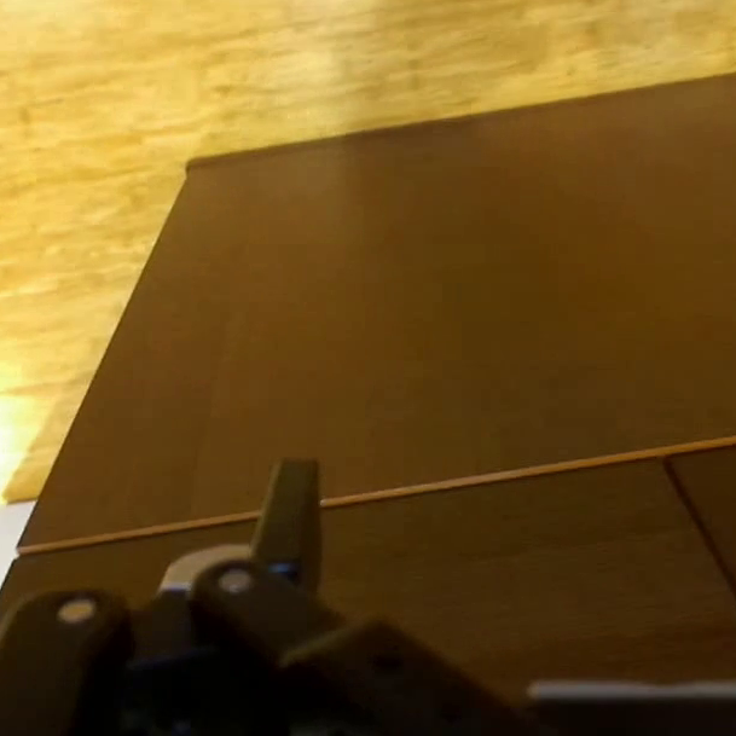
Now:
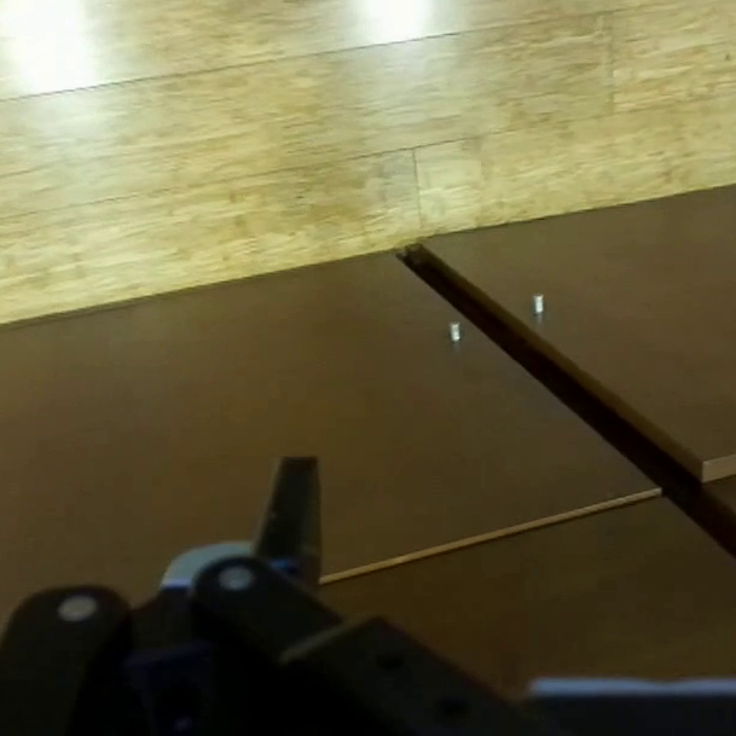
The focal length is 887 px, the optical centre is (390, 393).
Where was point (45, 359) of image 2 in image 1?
[395, 171]
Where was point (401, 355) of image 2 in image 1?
out of view
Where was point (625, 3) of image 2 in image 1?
out of view
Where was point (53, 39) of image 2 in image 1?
out of view
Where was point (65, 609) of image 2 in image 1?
on the gripper
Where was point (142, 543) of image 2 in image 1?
[609, 360]
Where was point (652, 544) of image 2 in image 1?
out of view
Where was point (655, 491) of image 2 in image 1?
out of view
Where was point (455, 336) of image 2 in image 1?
out of view
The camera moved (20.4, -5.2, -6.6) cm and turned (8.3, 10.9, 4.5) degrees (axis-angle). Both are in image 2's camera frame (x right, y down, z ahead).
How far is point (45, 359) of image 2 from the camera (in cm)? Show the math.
In image 1: (395, 171)
Lens distortion: small
Corrected for the turn = (395, 171) rotated by (-8.3, -10.9, -4.5) degrees = (214, 308)
Parallax in x = 214 - 45 = 169 px
Pixels from centre = 214 - 390 = -176 px
Depth = (focal length * move right - pixels from centre * move ahead) / parallax = (887 * 20.4 - (-176) * (-6.6)) / 169 = (18094.8 - 1161.6) / 169 = 16933.2 / 169 = 100.2 cm
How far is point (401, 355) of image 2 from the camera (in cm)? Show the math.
In image 1: out of view, so can't triangulate
Estimated depth: about 88.1 cm
